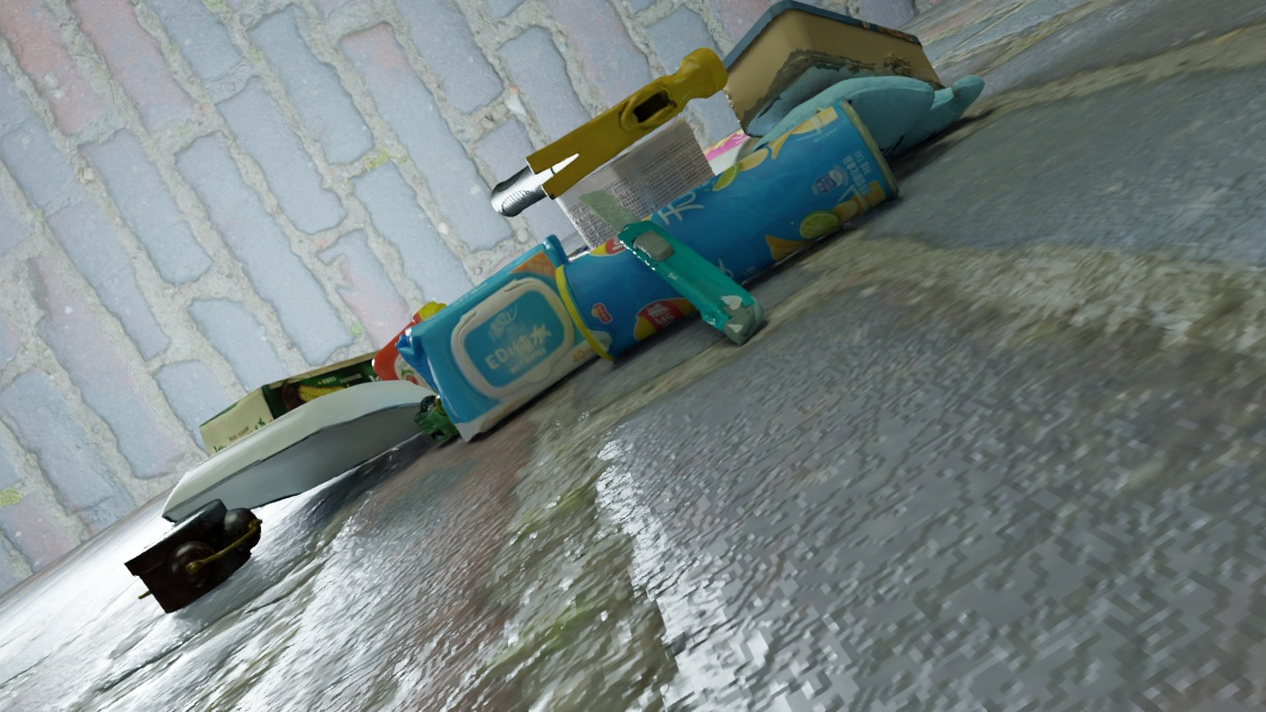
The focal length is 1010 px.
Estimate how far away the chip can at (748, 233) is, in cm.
63.8
